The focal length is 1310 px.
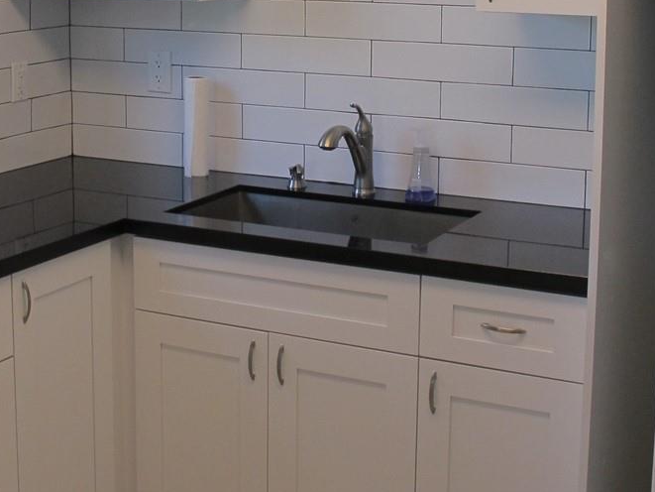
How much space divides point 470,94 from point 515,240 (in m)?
0.52

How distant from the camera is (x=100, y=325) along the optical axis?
327 cm

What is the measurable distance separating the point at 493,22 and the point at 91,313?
1.25 metres

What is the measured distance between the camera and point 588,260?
9.38 ft

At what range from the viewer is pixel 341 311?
10.1 ft

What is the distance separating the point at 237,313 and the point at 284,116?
709 mm

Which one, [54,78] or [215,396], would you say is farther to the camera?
[54,78]

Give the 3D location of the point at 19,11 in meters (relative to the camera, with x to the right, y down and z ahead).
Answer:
(-0.89, -0.67, 3.70)

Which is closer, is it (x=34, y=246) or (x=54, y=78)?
(x=34, y=246)

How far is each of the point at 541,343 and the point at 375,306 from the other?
1.28 ft

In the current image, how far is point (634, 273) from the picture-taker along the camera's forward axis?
9.68 ft

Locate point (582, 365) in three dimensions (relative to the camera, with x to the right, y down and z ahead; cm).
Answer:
(53, 25, 282)

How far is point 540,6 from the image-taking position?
2.96m

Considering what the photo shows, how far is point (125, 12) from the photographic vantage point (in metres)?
3.81

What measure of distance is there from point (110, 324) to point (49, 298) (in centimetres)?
28

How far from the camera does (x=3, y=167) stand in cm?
374

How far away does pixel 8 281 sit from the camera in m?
2.92

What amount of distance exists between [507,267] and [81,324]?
105cm

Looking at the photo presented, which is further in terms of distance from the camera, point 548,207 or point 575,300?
point 548,207

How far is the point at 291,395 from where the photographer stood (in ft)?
10.4

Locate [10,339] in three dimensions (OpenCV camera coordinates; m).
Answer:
(-0.71, 0.21, 2.96)
